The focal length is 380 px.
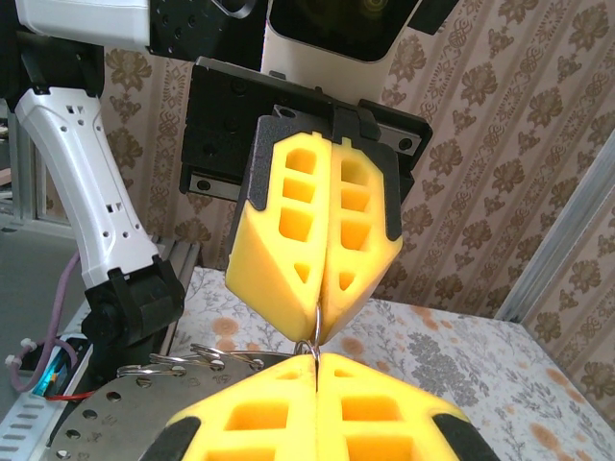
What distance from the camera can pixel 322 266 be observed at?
10.6 cm

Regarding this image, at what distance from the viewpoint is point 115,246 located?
1.193ft

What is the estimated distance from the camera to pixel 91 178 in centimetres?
36.3

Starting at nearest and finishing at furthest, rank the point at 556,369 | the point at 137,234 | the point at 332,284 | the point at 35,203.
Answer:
the point at 332,284
the point at 137,234
the point at 35,203
the point at 556,369

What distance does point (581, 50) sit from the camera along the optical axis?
0.636 meters

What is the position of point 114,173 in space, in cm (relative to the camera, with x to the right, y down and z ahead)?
(-20.3, -5.9, 38.7)

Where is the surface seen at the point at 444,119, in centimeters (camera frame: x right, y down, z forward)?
(24.0, -19.8, 66.8)

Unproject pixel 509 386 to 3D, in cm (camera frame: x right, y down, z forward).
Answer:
(33.4, 26.2, 62.1)

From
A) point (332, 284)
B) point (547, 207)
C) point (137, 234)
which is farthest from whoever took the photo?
point (547, 207)

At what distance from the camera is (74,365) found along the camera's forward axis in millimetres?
433

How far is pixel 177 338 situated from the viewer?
0.511m

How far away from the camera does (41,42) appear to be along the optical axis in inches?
13.16

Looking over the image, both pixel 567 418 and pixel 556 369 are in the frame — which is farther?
pixel 556 369

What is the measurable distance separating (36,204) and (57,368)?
0.349m

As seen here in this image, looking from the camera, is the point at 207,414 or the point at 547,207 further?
the point at 547,207

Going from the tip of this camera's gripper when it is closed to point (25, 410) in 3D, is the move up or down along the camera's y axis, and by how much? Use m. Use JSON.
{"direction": "down", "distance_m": 0.146}

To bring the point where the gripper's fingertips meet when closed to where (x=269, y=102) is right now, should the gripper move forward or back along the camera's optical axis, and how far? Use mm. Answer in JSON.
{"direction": "forward", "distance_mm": 47}

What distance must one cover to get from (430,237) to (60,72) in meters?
0.670

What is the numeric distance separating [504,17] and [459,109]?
15.3cm

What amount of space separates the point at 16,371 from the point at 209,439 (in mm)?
468

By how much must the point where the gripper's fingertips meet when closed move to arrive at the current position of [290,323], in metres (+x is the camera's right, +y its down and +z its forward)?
(-0.007, -0.010, 0.011)

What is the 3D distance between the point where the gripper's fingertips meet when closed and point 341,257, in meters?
0.033

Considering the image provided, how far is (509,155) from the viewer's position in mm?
713

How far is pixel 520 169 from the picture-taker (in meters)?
0.729

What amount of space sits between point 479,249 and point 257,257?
79.9 centimetres

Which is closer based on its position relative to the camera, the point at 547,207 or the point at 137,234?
the point at 137,234

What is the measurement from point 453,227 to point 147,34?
0.672 metres
